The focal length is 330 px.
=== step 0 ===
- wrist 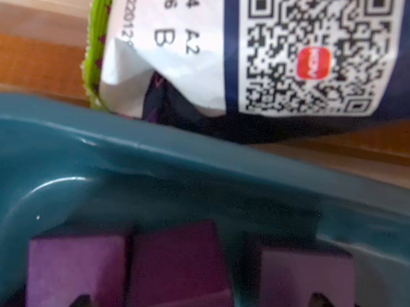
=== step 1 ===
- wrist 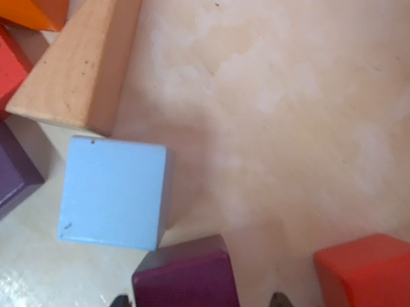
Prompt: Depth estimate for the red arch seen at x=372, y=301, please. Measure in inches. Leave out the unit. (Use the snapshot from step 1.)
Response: 4.1

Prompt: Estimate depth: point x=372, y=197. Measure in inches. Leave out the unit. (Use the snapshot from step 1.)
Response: 5.2

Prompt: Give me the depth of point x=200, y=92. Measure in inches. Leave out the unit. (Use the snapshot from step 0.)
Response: 3.1

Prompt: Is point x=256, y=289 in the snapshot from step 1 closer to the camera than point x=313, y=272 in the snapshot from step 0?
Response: No

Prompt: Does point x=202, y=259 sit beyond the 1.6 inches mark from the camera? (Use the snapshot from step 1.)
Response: Yes

